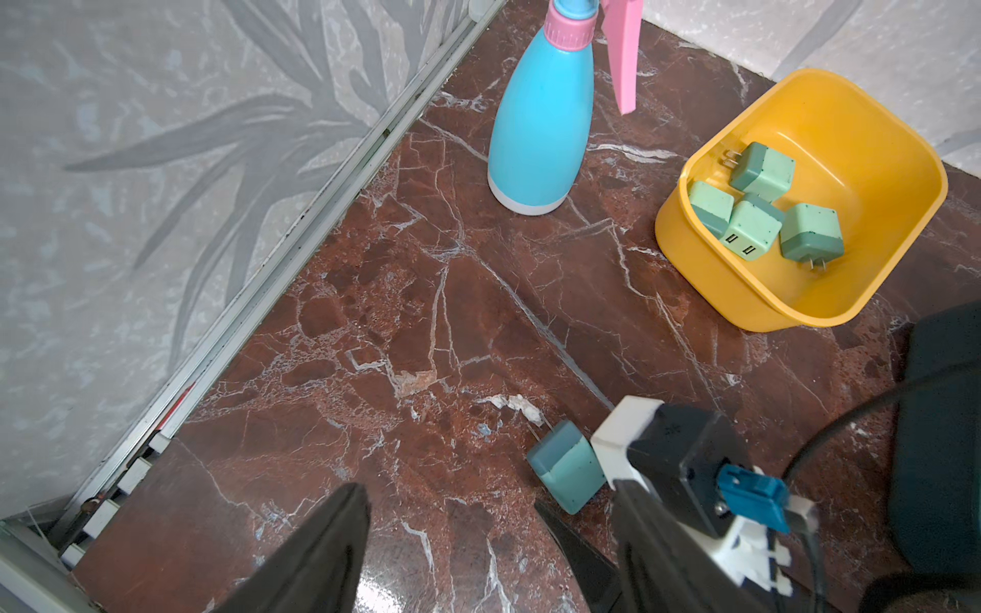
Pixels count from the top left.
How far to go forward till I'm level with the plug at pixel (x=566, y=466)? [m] about 0.105 metres
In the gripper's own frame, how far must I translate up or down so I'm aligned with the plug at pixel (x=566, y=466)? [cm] down 11.6 centimetres
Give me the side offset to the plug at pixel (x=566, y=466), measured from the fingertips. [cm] right 5.5 centimetres
